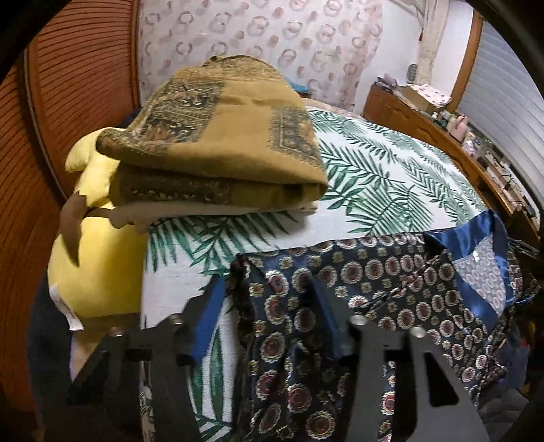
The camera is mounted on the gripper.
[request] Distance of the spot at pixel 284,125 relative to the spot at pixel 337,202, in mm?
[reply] 83 mm
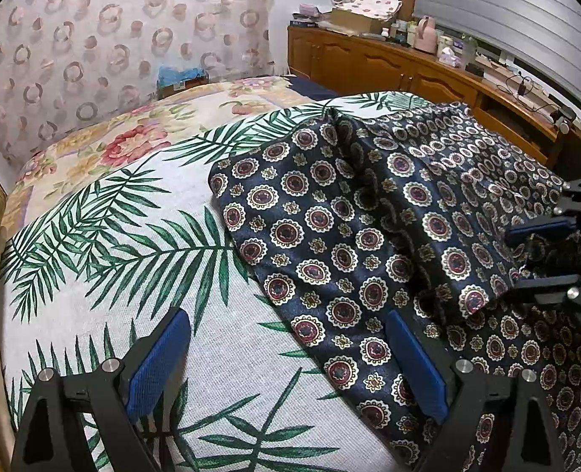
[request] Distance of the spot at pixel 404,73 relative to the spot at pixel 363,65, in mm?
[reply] 282 mm
